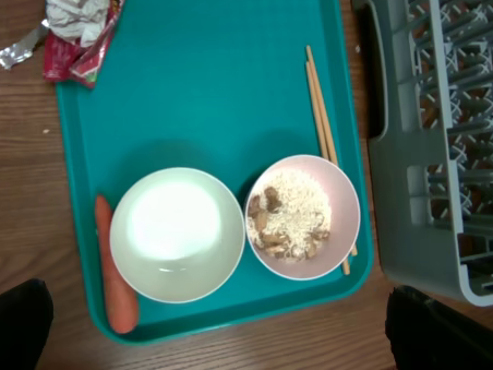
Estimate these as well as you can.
the carrot depth value = 32 centimetres.
left or right from the fingertips to the pale pink bowl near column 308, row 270 = Right.
the pale pink bowl ahead of fingertips along the gripper's pointing direction = 21 centimetres.
